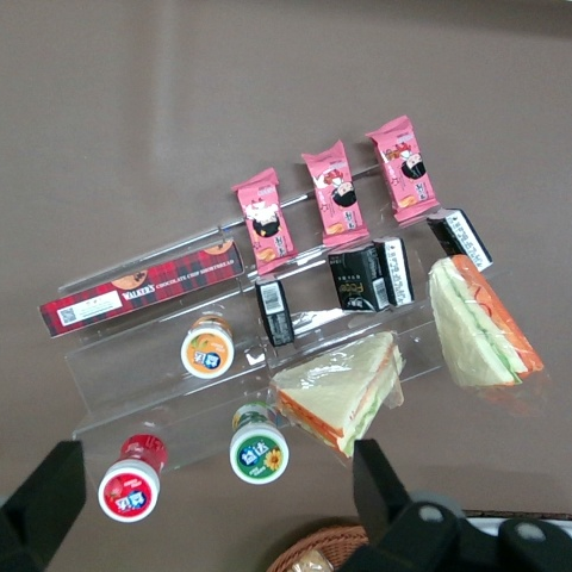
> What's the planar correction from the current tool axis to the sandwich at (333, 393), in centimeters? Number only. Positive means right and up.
[8.4, -8.2]
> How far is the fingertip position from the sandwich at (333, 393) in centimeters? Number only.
29.1
